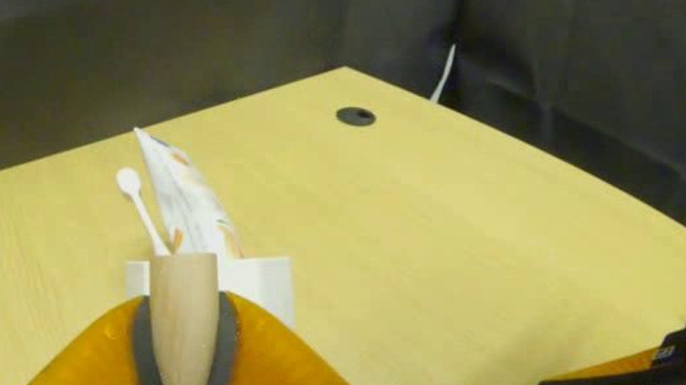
Tell me how far into the scene the spot at 237,358 sits, measured from the camera. (in m)
Roughly 0.101 m from the viewpoint.

Report the depth value at the spot at 246,9. (in m)
I'd say 0.571 m.

Which is at a greater distance from the camera, the spot at 420,41 or the spot at 290,123?
Farther: the spot at 420,41

